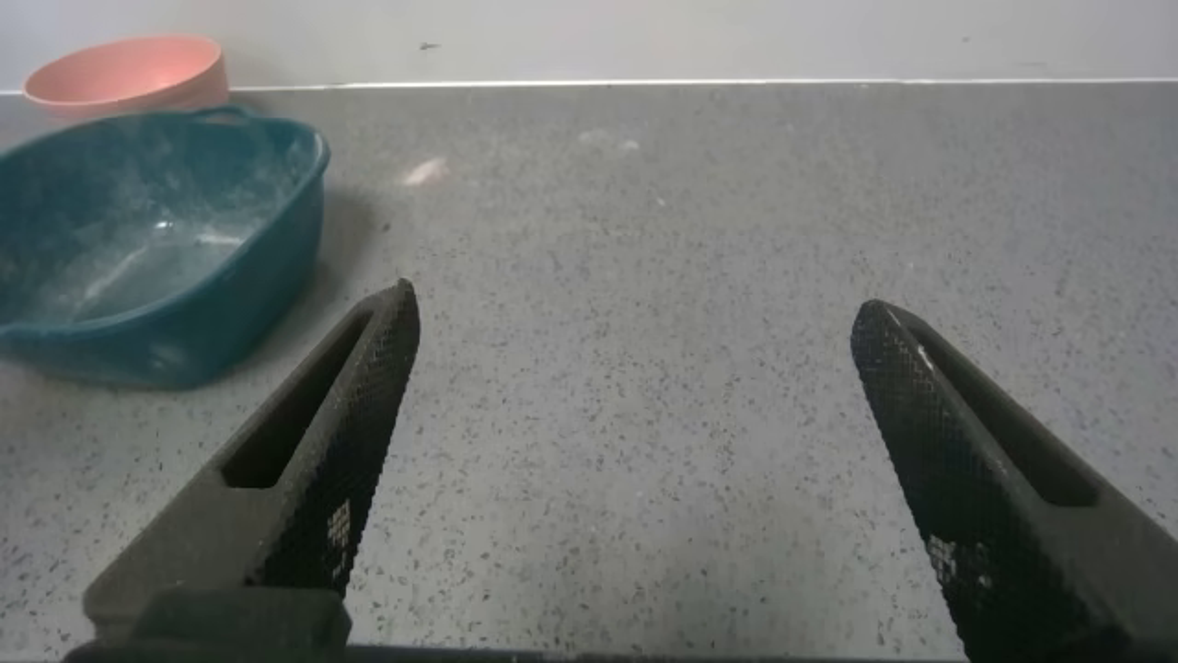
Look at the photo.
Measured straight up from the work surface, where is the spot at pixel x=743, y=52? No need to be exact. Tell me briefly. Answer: It's 1 in up.
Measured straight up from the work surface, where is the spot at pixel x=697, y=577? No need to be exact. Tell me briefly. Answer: It's 0 in up.
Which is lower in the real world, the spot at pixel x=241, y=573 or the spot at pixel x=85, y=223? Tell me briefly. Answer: It's the spot at pixel x=85, y=223.
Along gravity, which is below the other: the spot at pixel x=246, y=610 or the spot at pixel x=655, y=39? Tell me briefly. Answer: It's the spot at pixel x=655, y=39.
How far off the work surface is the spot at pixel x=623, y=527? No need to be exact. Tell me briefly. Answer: It's 0 in up.
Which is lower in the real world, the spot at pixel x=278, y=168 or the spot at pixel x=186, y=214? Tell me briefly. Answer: It's the spot at pixel x=186, y=214.
